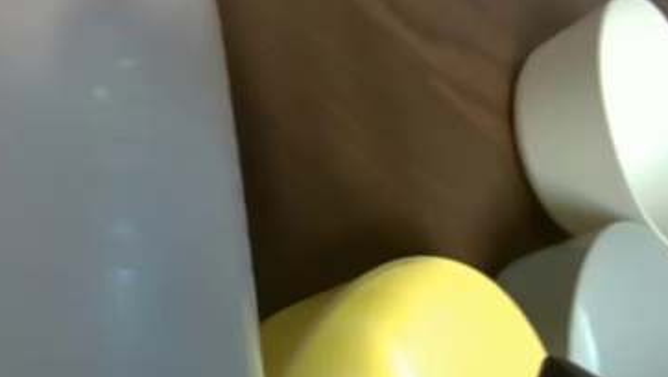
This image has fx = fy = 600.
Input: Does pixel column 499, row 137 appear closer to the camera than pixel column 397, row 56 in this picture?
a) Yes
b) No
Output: b)
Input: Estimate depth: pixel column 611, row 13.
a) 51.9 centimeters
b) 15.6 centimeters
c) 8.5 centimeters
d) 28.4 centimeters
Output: d)
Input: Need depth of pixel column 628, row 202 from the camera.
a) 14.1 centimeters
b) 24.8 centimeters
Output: b)
